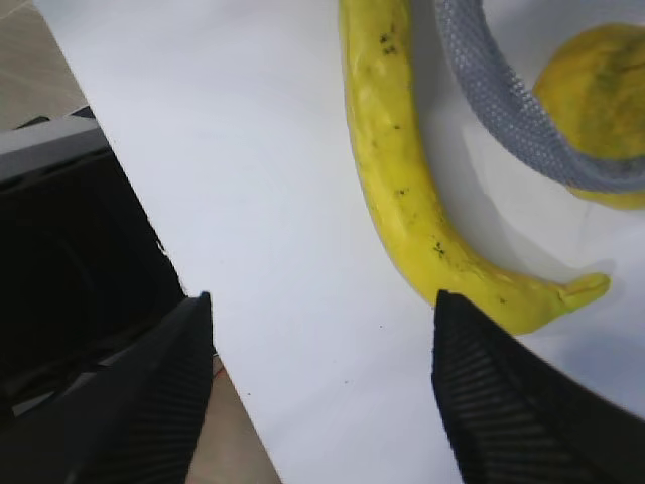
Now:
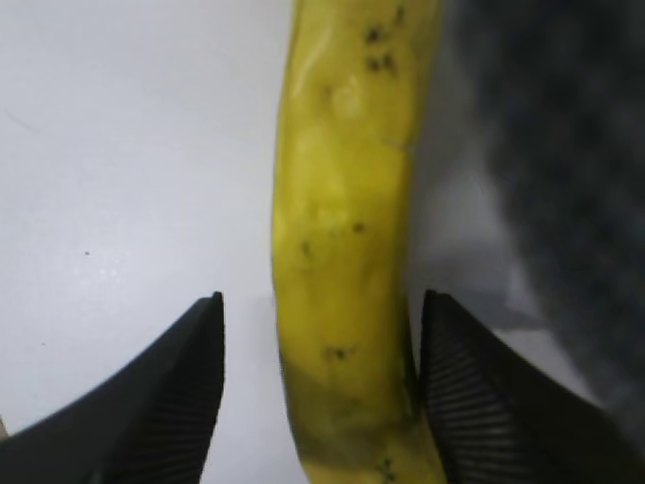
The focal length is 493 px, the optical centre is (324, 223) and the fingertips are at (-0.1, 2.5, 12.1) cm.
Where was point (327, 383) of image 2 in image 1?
[399, 209]
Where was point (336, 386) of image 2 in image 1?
[404, 209]
